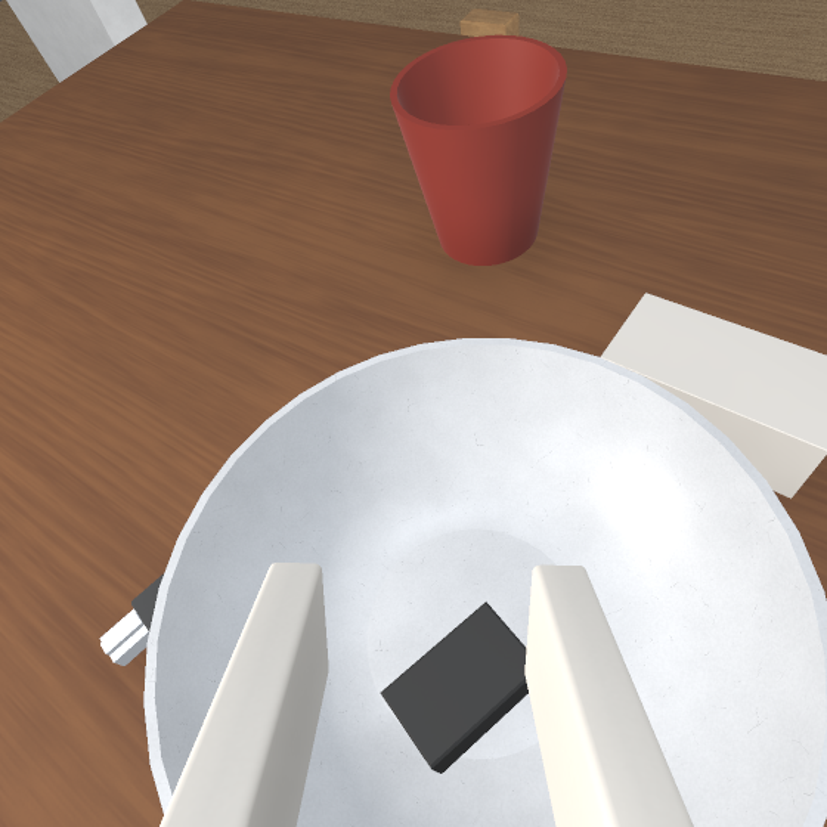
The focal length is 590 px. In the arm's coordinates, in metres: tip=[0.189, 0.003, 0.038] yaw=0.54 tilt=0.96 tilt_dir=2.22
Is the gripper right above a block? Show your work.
Block: at (460, 687)
Spot straight below the gripper: (468, 697)
Offset right in the image ≈ -0.002 m
Offset up in the image ≈ 0.002 m
Image right, in the arm's axes = (cos(yaw), sin(yaw)) = (cos(0.54), sin(0.54)) = (0.858, 0.514)
Image up, in the arm's axes = (-sin(yaw), cos(yaw)) = (-0.514, 0.858)
Move = offset right × image right + offset up × image up = -0.002 × (0.858, 0.514) + 0.002 × (-0.514, 0.858) = (-0.003, 0.001) m
Target = tip + move = (0.189, 0.003) + (-0.003, 0.001) = (0.186, 0.004) m
Distance to move = √((-0.003)² + 0.001²) = 0.003 m
Lined up (within 0.02 m)? 0.003 < 0.02, so yes
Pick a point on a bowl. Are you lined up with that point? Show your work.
Bowl: at (464, 524)
Spot straight below the gripper: (468, 697)
Offset right in the image ≈ -0.001 m
Offset up in the image ≈ 0.061 m
Image right, in the arm's axes = (cos(yaw), sin(yaw)) = (cos(0.54), sin(0.54)) = (0.858, 0.514)
Image up, in the arm's axes = (-sin(yaw), cos(yaw)) = (-0.514, 0.858)
Move = offset right × image right + offset up × image up = -0.001 × (0.858, 0.514) + 0.061 × (-0.514, 0.858) = (-0.032, 0.052) m
Target = tip + move = (0.189, 0.003) + (-0.032, 0.052) = (0.157, 0.055) m
Distance to move = √((-0.032)² + 0.052²) = 0.061 m
Lined up (within 0.02 m)? 0.061 ≥ 0.02, so no
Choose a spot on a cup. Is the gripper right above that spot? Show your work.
Cup: at (486, 160)
Spot straight below the gripper: (468, 697)
Offset right in the image ≈ 0.018 m
Offset up in the image ≈ 0.191 m
Image right, in the arm's axes = (cos(yaw), sin(yaw)) = (cos(0.54), sin(0.54)) = (0.858, 0.514)
Image up, in the arm's axes = (-sin(yaw), cos(yaw)) = (-0.514, 0.858)
Move = offset right × image right + offset up × image up = 0.018 × (0.858, 0.514) + 0.191 × (-0.514, 0.858) = (-0.083, 0.173) m
Target = tip + move = (0.189, 0.003) + (-0.083, 0.173) = (0.106, 0.176) m
Distance to move = √((-0.083)² + 0.173²) = 0.192 m
Lined up (within 0.02 m)? 0.192 ≥ 0.02, so no
